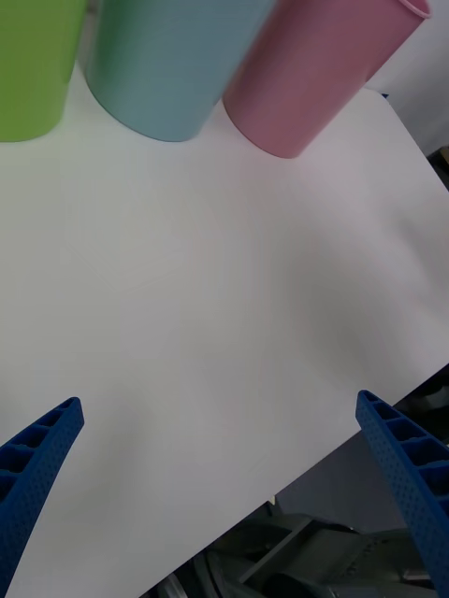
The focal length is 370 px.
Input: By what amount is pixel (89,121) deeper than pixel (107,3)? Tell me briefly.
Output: About 51 millimeters further away.
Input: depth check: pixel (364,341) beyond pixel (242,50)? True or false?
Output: True.
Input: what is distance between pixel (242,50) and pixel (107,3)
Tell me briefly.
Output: That's roughly 131 millimeters.
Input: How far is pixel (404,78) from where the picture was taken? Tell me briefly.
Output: Estimated at 870 millimeters.
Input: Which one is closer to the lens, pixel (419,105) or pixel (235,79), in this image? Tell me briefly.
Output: Going with pixel (235,79).
